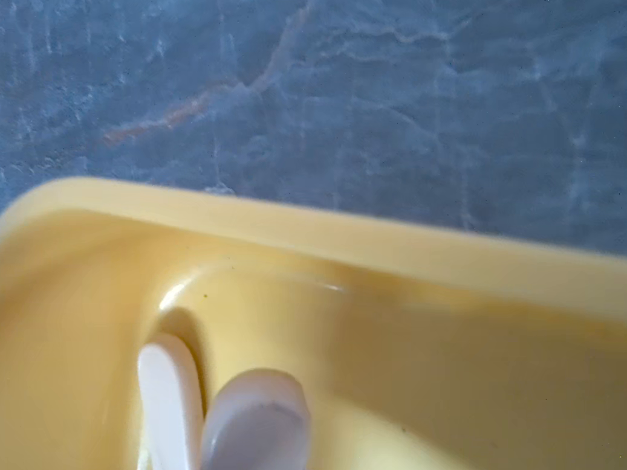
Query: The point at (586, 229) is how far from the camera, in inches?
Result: 4.0 inches
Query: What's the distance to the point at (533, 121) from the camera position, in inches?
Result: 4.2 inches
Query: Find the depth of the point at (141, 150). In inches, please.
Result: 5.8 inches
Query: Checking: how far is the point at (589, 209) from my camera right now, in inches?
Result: 4.0 inches
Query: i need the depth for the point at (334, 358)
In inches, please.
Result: 4.5 inches
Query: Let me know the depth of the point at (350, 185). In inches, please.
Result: 4.7 inches
